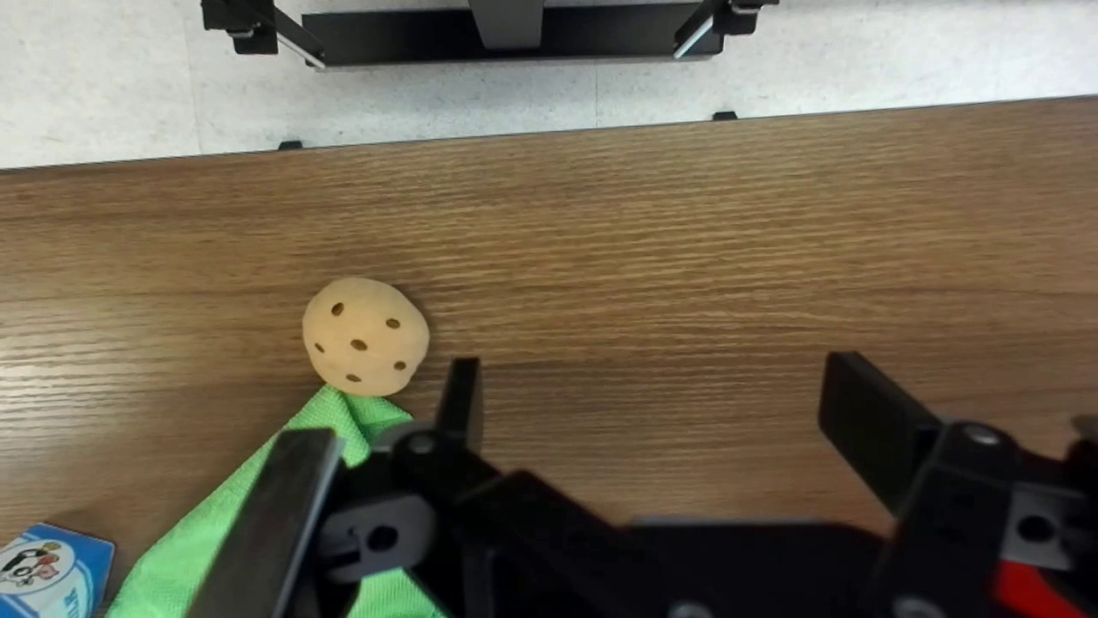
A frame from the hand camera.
[request] will need to grip the round speckled bun at column 364, row 324, how wide is it
A) 6 cm
B) 2 cm
C) 3 cm
D) 1 cm
[reply] A
[request] Estimate depth: the round speckled bun at column 364, row 324.
A) 28 cm
B) 8 cm
C) 15 cm
D) 4 cm
[reply] A
